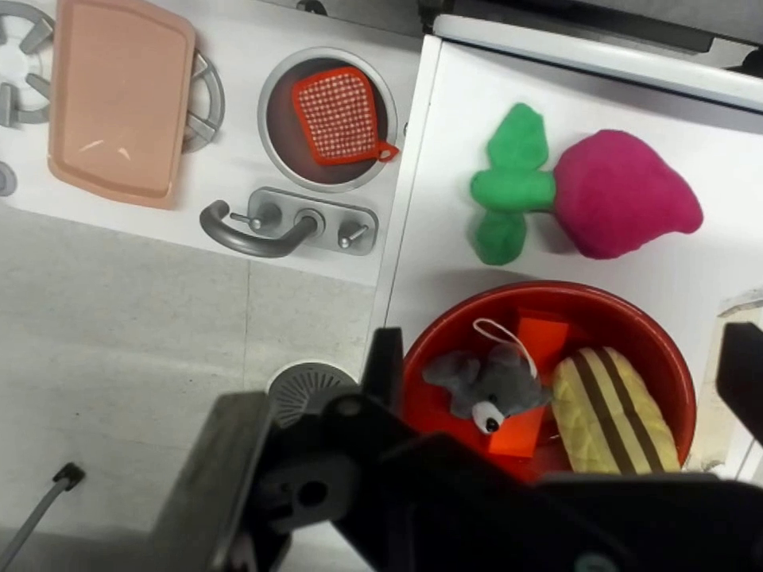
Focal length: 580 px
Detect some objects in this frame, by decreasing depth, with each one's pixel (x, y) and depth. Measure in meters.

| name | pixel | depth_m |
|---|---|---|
| orange block | [544, 335] | 0.324 |
| red bowl | [596, 317] | 0.310 |
| gray plush toy | [506, 386] | 0.305 |
| yellow striped plush toy | [606, 416] | 0.296 |
| pink plush beet | [614, 195] | 0.272 |

